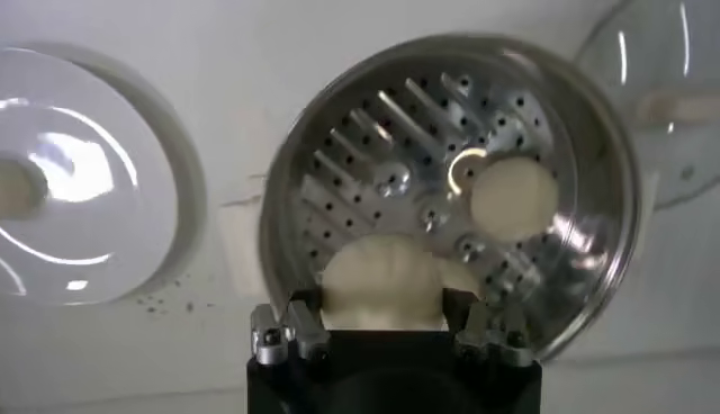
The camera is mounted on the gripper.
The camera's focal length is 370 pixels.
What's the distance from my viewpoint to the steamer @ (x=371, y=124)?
Looks like 323 millimeters.
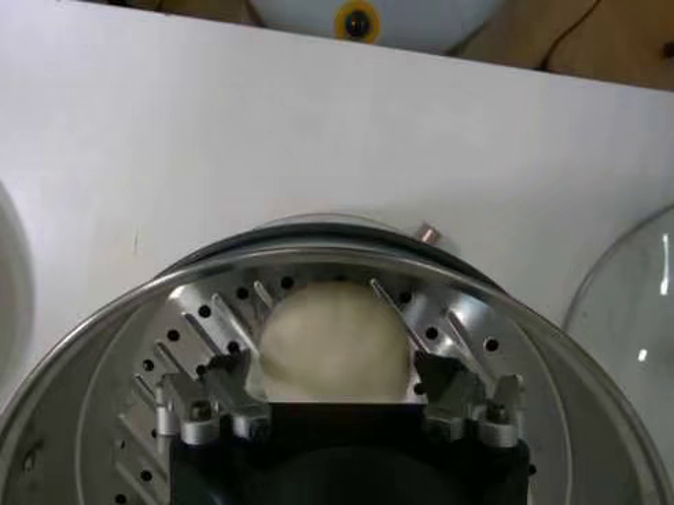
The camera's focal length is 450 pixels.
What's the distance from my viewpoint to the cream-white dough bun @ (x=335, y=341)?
Looks like 206 millimeters.
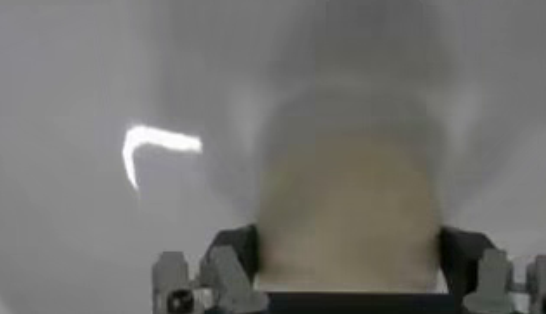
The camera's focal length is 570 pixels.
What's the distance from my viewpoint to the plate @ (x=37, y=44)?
Looks like 224 millimeters.
